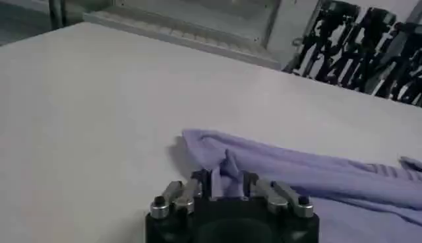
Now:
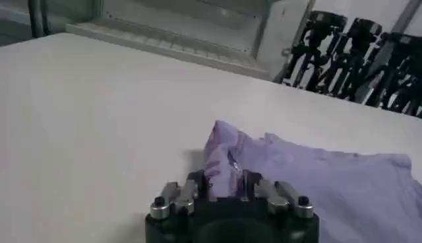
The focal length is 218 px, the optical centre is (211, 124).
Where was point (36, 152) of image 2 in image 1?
[84, 130]
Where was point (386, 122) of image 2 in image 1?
[393, 113]
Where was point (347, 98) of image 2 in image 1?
[357, 89]
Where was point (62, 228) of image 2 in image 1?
[116, 189]
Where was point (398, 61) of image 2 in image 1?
[411, 52]
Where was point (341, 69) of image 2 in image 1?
[351, 60]
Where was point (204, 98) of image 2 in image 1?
[219, 86]
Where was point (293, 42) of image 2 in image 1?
[304, 32]
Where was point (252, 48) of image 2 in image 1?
[263, 37]
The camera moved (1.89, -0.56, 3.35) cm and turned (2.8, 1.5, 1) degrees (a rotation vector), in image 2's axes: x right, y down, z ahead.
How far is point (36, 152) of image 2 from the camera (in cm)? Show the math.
In image 1: (84, 130)
Lens distortion: small
With the camera's turn undone = (84, 130) rotated by (-2.8, -1.5, -1) degrees = (76, 143)
Parallax in x = 76 - 36 = 40 px
Pixels from centre = 76 - 211 = -135 px
Depth = (focal length · move right - pixels from centre · move ahead) / parallax = (218 · 1.89 - (-135) · 3.35) / 40 = (412.02 - (-452.25)) / 40 = 864.27 / 40 = 21.6 cm
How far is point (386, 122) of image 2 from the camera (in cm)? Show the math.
In image 1: (393, 113)
Lens distortion: small
With the camera's turn undone = (393, 113) rotated by (-2.8, -1.5, -1) degrees = (383, 121)
Parallax in x = 383 - 386 = -3 px, too small to triangulate
Depth by eye ≈ 61.7 cm
